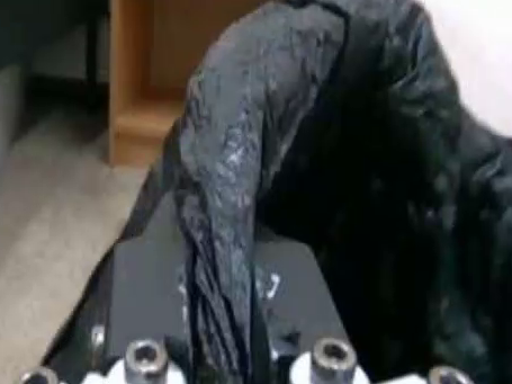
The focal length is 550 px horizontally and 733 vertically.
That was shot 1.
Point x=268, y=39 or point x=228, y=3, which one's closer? Point x=268, y=39.
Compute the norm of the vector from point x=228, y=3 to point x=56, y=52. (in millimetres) Roughly 449 mm.
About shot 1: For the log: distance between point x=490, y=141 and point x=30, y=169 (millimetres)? Roughly 941 mm.
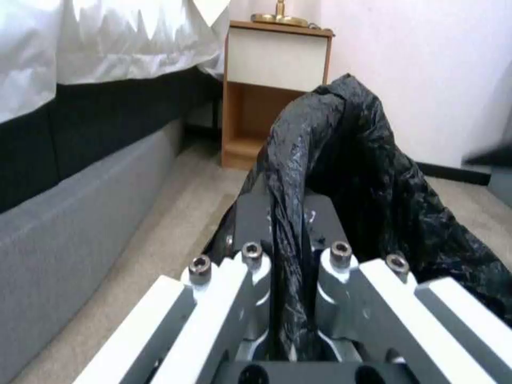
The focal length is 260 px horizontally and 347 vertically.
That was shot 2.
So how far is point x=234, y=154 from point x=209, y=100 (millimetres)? Roughly 227 mm.
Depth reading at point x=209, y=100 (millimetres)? Roughly 1173 mm.
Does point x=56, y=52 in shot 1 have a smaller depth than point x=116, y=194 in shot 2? No.
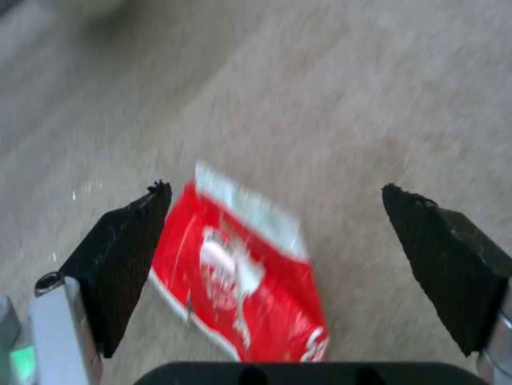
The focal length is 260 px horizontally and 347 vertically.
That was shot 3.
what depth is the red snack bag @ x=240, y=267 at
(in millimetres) Roughly 185 mm.
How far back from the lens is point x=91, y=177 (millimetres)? Roughly 318 mm.
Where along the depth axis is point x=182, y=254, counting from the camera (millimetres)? Roughly 212 mm.
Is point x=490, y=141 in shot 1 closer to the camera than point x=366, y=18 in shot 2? Yes.
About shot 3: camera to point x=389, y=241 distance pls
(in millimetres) Roughly 213 mm.
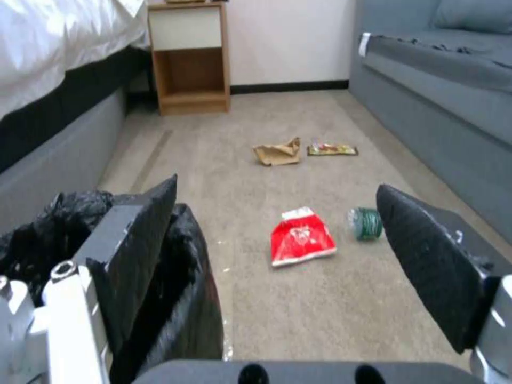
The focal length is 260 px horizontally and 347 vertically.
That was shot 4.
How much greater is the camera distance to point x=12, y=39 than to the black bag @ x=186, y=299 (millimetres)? Roughly 364 mm.
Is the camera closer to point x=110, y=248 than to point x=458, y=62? Yes.
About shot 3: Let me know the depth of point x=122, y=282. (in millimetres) Roughly 80 mm.
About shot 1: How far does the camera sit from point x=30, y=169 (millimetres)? Roughly 1017 mm.
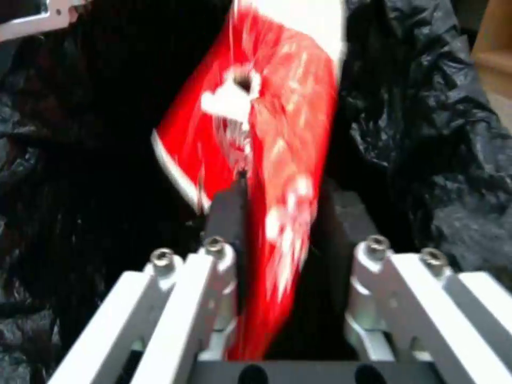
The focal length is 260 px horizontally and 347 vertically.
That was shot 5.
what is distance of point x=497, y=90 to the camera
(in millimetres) Roughly 802 mm.
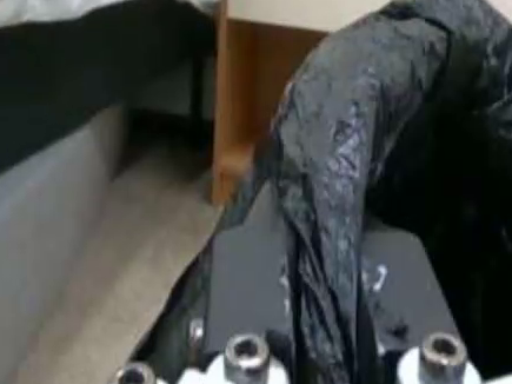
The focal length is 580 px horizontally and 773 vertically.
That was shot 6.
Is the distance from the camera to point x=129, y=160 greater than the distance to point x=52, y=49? Yes.
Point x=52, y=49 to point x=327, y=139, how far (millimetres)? Roughly 612 mm.
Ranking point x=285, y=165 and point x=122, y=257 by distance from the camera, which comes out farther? Point x=122, y=257.
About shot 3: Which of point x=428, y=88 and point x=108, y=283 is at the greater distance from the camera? Point x=428, y=88.
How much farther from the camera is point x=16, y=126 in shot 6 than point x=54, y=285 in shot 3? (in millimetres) 574 mm.
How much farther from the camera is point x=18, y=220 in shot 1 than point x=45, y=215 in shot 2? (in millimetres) 449 mm.
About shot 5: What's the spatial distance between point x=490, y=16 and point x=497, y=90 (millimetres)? Roughly 171 mm.
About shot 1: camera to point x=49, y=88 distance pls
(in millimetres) Roughly 1388 mm.
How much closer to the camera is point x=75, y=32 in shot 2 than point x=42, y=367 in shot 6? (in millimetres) 315 mm.
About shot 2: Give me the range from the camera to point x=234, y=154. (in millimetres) Roughly 1127 mm.
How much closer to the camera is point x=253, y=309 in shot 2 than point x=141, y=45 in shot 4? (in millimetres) 1308 mm.
